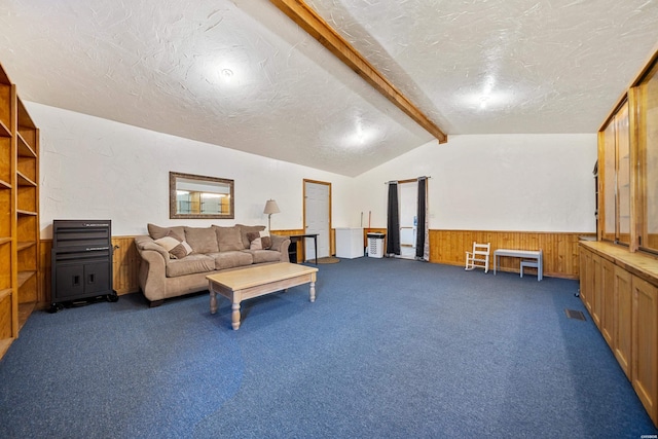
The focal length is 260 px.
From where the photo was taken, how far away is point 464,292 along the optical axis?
357cm

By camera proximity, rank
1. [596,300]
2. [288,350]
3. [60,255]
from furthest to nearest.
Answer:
[60,255]
[596,300]
[288,350]

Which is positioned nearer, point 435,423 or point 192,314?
point 435,423

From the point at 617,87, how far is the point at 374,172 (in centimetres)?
457

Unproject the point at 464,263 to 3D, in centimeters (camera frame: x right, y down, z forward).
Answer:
(287, 94, 550)

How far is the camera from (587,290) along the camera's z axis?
111 inches

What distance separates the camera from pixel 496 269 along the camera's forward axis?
4.93 meters

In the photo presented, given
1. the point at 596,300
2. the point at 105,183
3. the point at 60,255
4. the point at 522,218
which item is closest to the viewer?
the point at 596,300

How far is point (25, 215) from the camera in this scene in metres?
2.80

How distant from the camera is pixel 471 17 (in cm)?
217

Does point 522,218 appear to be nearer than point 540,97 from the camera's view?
No

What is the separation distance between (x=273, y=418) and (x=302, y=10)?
2973 millimetres

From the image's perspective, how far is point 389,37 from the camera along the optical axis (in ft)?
8.24

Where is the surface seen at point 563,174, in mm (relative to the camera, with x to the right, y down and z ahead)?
(4109, -791, 4539)

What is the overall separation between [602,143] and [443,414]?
147 inches

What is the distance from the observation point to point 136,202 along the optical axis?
3689 millimetres

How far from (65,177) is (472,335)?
4831 millimetres

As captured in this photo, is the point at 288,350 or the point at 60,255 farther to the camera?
the point at 60,255

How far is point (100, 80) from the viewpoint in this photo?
269 cm

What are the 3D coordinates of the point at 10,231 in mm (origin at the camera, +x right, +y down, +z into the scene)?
(-2474, 96, 2018)

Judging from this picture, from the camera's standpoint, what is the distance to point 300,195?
603 cm

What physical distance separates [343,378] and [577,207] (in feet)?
17.0

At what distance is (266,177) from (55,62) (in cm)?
325
